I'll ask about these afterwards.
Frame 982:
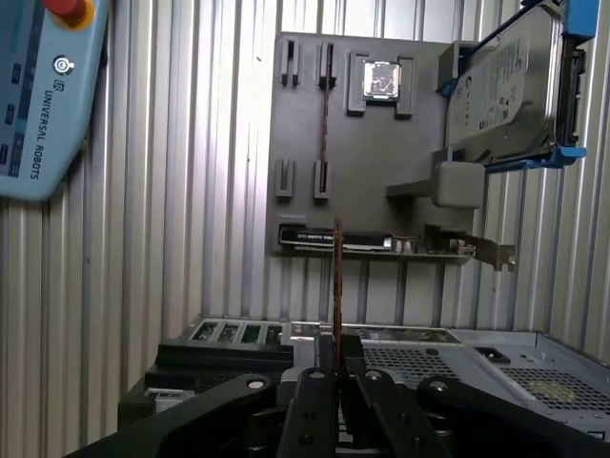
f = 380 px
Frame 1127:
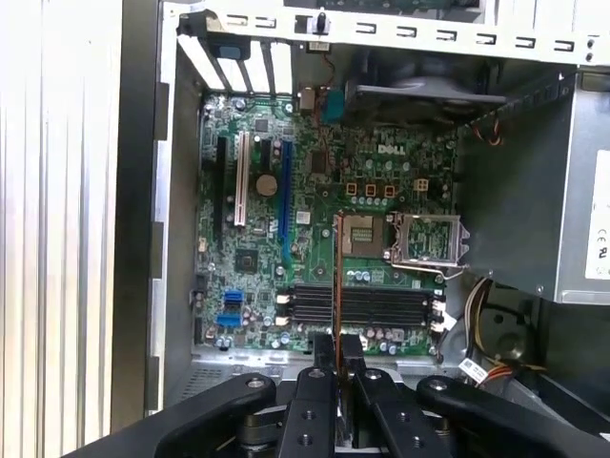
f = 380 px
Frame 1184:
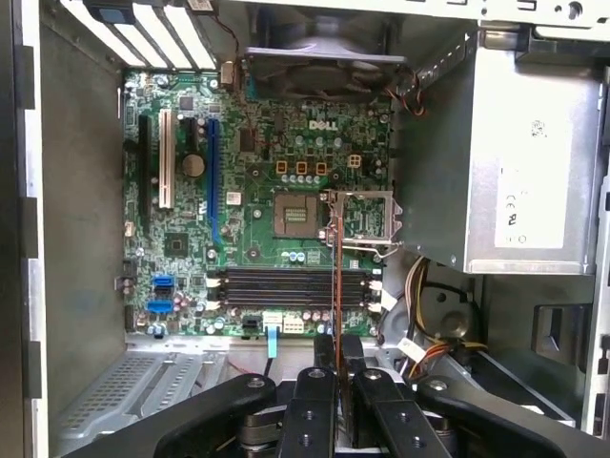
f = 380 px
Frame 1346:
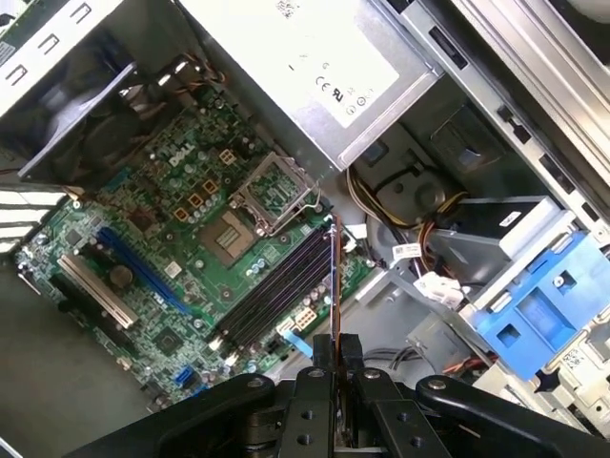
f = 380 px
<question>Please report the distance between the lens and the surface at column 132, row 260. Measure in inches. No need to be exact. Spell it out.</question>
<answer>fourteen inches</answer>
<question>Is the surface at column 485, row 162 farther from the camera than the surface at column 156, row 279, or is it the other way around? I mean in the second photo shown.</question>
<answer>the surface at column 485, row 162</answer>
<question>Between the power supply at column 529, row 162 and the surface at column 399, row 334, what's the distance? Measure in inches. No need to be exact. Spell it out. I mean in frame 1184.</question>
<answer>nine inches</answer>
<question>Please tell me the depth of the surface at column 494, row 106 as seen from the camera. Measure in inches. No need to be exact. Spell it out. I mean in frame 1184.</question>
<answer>eight inches</answer>
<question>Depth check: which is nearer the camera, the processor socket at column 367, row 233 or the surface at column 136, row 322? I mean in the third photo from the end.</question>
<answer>the surface at column 136, row 322</answer>
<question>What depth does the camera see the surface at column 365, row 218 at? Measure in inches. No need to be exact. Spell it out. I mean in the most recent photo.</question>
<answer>fourteen inches</answer>
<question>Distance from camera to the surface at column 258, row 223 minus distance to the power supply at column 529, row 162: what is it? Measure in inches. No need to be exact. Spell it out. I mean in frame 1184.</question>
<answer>five inches</answer>
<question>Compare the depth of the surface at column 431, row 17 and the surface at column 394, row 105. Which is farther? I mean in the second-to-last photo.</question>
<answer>the surface at column 394, row 105</answer>
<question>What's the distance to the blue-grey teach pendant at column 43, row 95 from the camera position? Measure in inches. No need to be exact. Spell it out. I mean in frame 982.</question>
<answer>thirteen inches</answer>
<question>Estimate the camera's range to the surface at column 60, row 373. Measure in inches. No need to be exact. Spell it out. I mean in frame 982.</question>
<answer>fifteen inches</answer>
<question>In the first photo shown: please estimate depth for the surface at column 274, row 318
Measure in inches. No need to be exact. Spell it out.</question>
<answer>fifteen inches</answer>
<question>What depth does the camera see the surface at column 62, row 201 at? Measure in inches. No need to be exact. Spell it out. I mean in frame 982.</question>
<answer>fourteen inches</answer>
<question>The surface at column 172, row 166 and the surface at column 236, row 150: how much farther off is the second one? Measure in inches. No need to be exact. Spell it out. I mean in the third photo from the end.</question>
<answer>six inches</answer>
